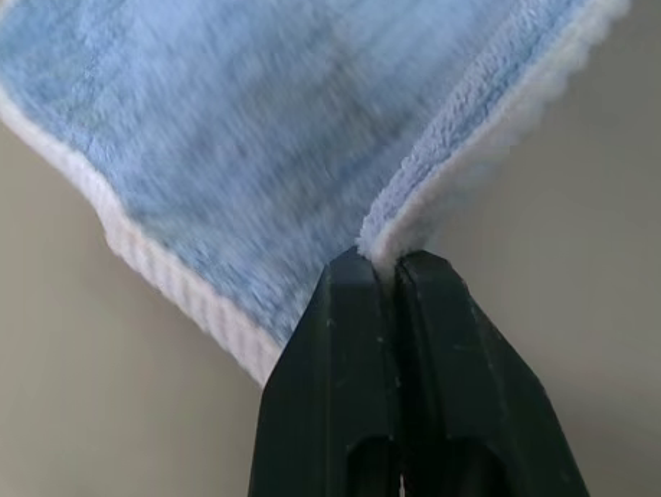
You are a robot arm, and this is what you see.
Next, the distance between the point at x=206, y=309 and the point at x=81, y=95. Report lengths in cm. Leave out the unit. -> 5.9
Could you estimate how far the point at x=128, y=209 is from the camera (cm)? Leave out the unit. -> 11.2
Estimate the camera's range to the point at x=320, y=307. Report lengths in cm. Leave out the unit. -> 7.4
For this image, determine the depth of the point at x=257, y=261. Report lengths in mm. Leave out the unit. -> 106
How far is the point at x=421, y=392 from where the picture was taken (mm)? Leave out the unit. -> 67
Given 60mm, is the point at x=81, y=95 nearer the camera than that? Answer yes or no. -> no
